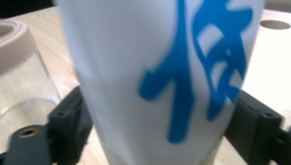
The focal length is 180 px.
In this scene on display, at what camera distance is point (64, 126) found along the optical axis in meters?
0.064

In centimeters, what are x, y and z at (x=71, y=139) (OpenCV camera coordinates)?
(-2.8, 2.1, 6.5)

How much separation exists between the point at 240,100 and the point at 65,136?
0.073 metres

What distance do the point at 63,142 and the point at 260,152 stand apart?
0.244 feet

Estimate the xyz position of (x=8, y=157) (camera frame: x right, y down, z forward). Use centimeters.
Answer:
(-3.9, 2.1, 4.9)

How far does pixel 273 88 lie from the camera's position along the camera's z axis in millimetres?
196

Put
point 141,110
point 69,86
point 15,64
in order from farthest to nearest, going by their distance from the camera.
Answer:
point 69,86
point 15,64
point 141,110

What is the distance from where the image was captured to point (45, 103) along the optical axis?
0.199 metres

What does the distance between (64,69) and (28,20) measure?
0.314 m

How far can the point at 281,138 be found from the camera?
66mm

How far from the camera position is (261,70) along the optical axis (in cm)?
22.1

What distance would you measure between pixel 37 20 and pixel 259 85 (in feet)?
1.690

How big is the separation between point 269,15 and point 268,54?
152 millimetres

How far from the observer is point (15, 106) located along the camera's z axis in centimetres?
19.8

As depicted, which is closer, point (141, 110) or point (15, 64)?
point (141, 110)

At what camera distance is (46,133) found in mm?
61

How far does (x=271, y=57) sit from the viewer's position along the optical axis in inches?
9.45

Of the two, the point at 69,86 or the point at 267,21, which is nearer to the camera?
the point at 69,86

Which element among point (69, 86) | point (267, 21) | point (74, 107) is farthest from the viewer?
point (267, 21)

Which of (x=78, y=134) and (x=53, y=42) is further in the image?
(x=53, y=42)

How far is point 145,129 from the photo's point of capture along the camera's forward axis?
0.053 metres

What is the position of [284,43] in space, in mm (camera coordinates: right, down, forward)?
(202, -57, 265)
